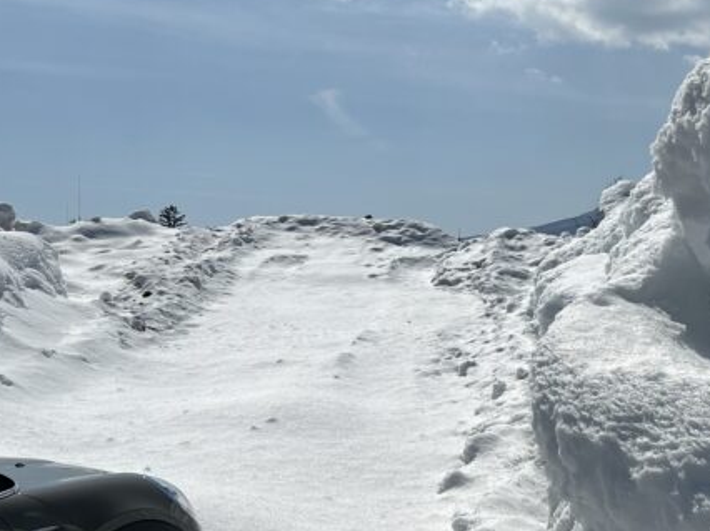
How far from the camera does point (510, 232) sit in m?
23.1

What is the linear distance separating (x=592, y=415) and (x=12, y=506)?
2041 mm

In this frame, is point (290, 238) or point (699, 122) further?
point (290, 238)

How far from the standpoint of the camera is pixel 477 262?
21.2 meters

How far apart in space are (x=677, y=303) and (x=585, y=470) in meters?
1.66

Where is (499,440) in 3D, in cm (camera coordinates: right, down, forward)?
(105, 127, 857)

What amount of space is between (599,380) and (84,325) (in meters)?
13.4

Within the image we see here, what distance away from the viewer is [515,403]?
391 inches

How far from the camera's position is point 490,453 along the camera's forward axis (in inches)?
329

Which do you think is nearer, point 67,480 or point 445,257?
point 67,480

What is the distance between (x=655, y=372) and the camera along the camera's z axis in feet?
13.7

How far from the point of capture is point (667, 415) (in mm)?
3927

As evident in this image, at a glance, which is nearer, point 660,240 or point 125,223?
point 660,240

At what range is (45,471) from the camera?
463cm

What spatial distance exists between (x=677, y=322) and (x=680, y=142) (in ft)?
2.98

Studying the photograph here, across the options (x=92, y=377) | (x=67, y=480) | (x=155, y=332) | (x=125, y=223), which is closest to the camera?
(x=67, y=480)

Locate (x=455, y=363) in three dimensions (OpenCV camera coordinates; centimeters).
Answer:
(117, 114, 1369)

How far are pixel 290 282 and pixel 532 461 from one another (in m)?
14.4

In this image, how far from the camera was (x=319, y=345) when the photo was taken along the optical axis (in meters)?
15.5

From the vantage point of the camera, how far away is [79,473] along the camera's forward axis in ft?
15.1

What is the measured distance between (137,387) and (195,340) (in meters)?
3.21

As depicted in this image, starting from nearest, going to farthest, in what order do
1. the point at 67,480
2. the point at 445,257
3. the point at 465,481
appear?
the point at 67,480 → the point at 465,481 → the point at 445,257

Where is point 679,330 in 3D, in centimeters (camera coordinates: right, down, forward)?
(142, 28, 516)
